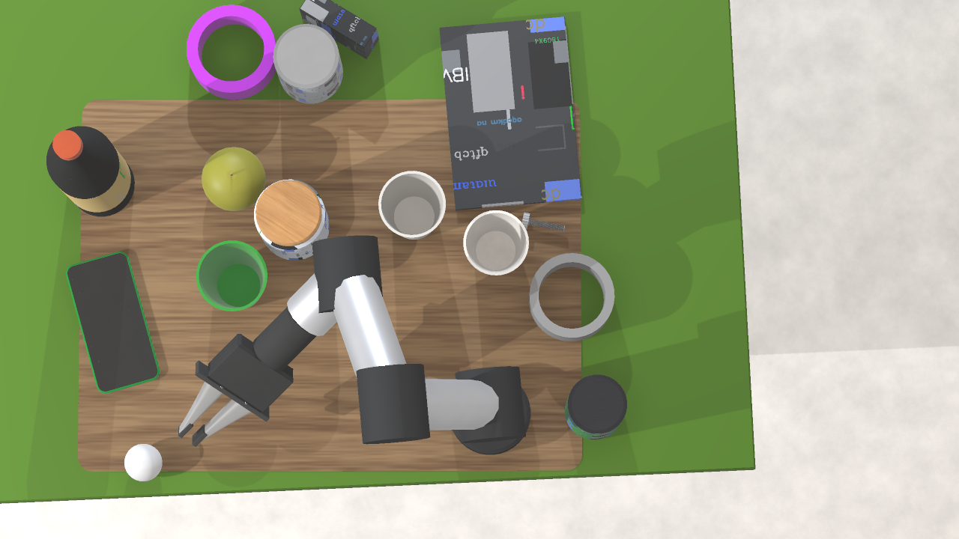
distance the ball @ x=143, y=463 and the point at x=892, y=290
Use a full sentence.
The distance from the ball @ x=143, y=463 to the point at x=892, y=290 is 1.31 m.

How far from the camera would you say the point at x=213, y=93 is? Use a full sentence.
Seen from the camera, the point at x=213, y=93 lies at a depth of 3.53 m.

How big is the depth gap between the point at x=892, y=290 and the cup @ x=412, y=204? Use a full sentence.
With the cup @ x=412, y=204 set to zero depth, the point at x=892, y=290 sits at 0.80 m.

farther from camera: the point at x=216, y=483 or the point at x=846, y=352? Use a full sentence.
Between the point at x=846, y=352 and the point at x=216, y=483, the one that lies farther from the camera is the point at x=846, y=352.

Which is farther out, the phone @ x=112, y=322 or the point at x=14, y=532? Use a full sentence.
Between the phone @ x=112, y=322 and the point at x=14, y=532, the greater distance from the camera belongs to the point at x=14, y=532.

Determine the distance from the point at x=846, y=352 to the phone @ x=112, y=322. Use a full sentence.
The real-world distance between the point at x=846, y=352 and the phone @ x=112, y=322 is approximately 1.24 m.

Along the viewing direction, how far away is the ball @ x=143, y=463? Use a full sentence.
The ball @ x=143, y=463 is at a depth of 3.44 m.

Is the point at x=893, y=315 at less than 2 m from the camera?
No

